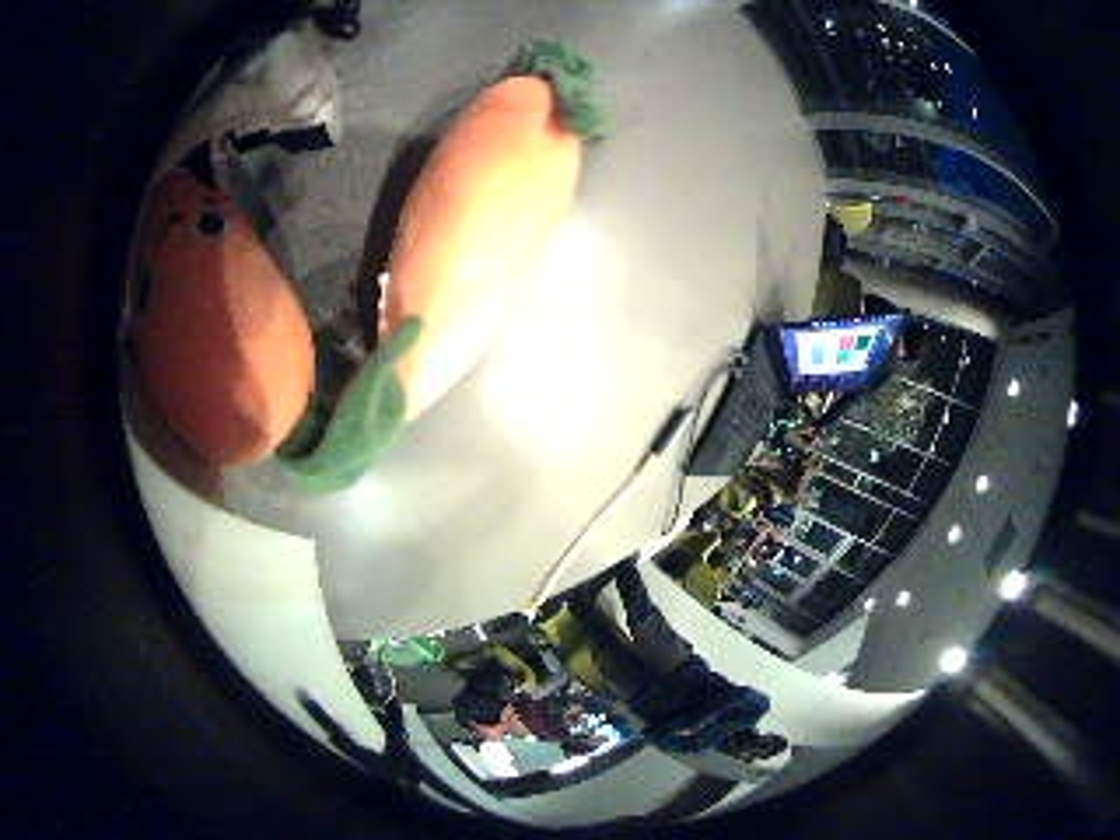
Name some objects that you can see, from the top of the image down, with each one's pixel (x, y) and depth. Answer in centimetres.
orange plush carrot: [488, 201], 7.8 cm
yellow chair: [740, 502], 247.3 cm

